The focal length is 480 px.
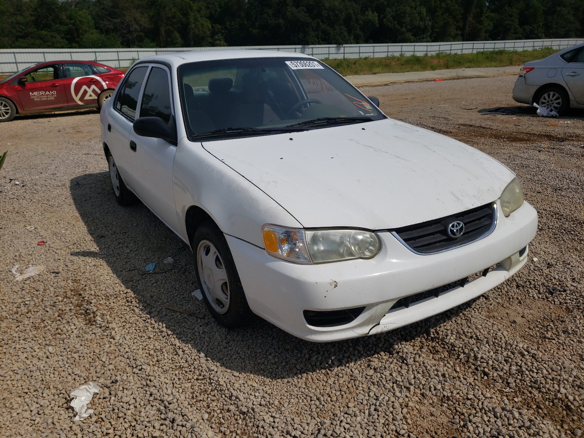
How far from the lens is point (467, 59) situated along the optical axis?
29969 mm

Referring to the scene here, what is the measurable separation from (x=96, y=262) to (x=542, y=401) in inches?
138

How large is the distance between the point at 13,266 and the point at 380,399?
11.0 feet

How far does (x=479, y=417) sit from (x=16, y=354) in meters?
2.70

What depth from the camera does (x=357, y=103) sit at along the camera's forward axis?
4.18 meters

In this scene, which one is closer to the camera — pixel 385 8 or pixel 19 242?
pixel 19 242

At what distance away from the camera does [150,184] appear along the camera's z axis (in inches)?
155

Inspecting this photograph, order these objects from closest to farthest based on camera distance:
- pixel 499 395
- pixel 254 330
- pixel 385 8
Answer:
1. pixel 499 395
2. pixel 254 330
3. pixel 385 8

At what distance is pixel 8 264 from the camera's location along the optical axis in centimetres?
418

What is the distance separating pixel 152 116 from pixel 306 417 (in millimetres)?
2716

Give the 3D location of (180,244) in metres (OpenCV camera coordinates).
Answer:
(-1.04, 0.24, 4.46)

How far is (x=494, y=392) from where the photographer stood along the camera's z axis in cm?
252

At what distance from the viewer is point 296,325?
97.7 inches

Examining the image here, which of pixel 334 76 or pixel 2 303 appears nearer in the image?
pixel 2 303

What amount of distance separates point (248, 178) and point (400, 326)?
3.83ft

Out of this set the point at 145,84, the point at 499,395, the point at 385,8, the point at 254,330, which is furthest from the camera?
the point at 385,8

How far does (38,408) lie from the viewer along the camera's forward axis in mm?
2535

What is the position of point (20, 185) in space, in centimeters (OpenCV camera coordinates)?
(-368, -45, 652)

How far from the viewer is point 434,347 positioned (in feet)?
9.48

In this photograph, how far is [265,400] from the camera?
253 centimetres

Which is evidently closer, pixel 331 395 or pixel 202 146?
pixel 331 395

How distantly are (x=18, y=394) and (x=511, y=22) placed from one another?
8849cm

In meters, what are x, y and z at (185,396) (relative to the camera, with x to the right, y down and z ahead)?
(-0.57, 0.96, 2.58)
